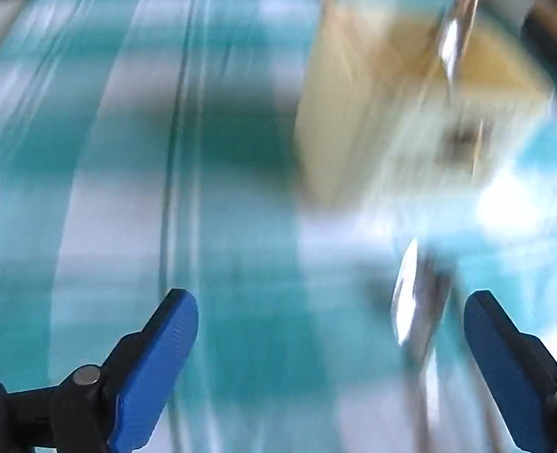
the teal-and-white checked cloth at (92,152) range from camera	30.0 centimetres
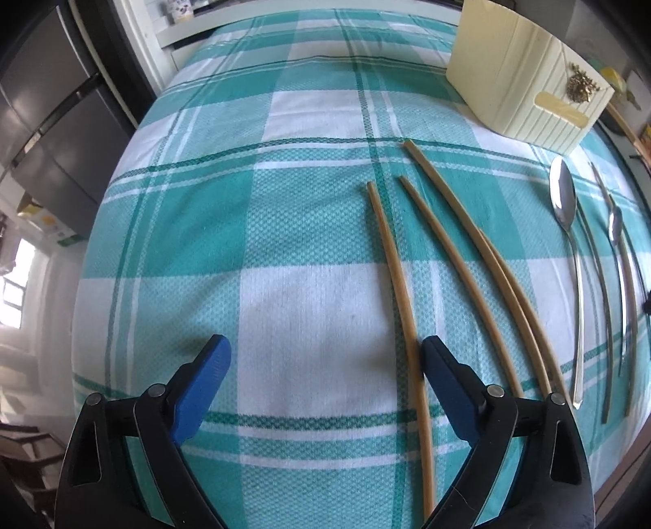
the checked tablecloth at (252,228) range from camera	13.8 centimetres
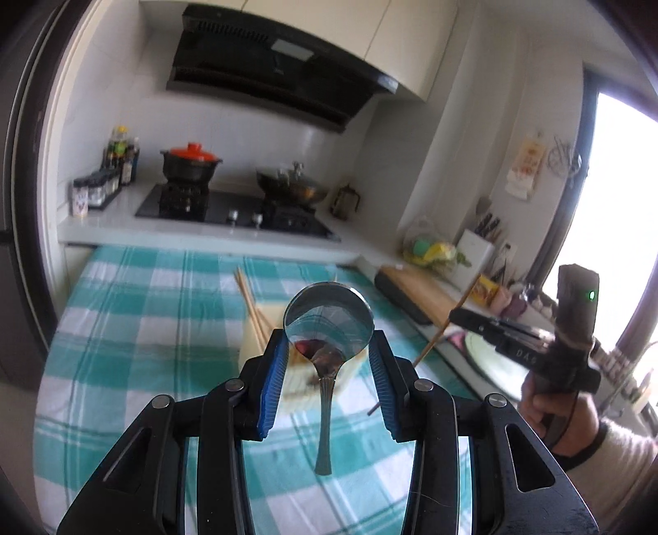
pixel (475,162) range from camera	92.0 centimetres
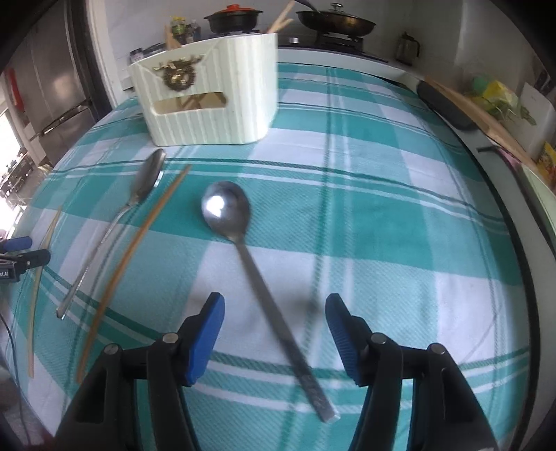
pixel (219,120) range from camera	19.6 centimetres
